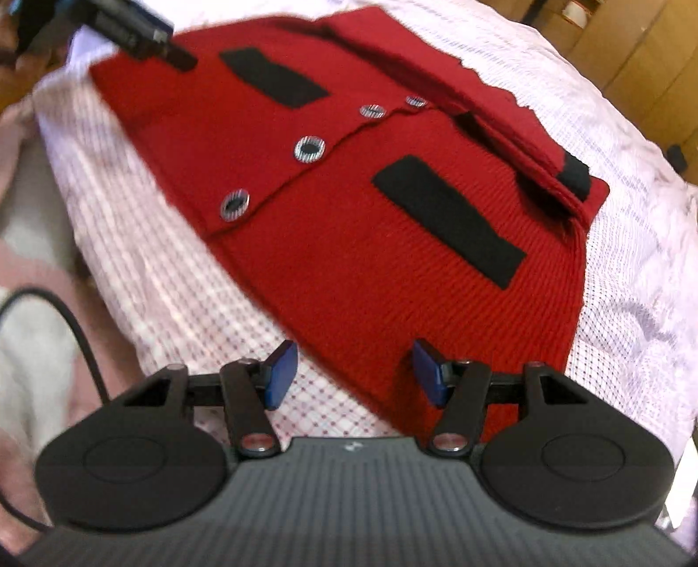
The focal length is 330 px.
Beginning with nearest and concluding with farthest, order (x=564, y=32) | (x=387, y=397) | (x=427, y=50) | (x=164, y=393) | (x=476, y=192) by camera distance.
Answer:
(x=164, y=393) → (x=387, y=397) → (x=476, y=192) → (x=427, y=50) → (x=564, y=32)

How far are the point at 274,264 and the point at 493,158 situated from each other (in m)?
0.233

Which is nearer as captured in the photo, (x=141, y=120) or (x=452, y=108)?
(x=141, y=120)

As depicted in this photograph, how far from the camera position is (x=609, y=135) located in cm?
50.5

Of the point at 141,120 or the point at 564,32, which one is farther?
the point at 564,32

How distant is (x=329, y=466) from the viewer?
52 millimetres

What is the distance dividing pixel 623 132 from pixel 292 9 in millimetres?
877

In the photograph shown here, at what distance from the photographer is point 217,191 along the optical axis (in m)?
0.164

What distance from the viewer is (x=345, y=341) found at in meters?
0.147

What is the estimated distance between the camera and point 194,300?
5.40 inches

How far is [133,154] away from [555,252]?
31.4 cm

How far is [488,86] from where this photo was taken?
35.1cm

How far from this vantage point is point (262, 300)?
0.480 feet

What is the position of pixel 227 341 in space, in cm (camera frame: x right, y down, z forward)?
(-5.2, 2.5, 13.3)

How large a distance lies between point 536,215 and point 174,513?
297 mm

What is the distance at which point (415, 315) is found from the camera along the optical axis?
0.163 meters

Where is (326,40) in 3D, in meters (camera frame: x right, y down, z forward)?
(-0.027, -0.274, 0.299)

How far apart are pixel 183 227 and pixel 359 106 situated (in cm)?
15.9

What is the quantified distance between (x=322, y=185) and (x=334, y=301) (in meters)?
0.073

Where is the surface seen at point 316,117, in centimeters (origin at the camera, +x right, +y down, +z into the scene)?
(-2.3, -11.4, 20.7)

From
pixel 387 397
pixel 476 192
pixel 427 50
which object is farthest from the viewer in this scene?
pixel 427 50

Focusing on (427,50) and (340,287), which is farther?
(427,50)

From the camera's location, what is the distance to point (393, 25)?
359 millimetres
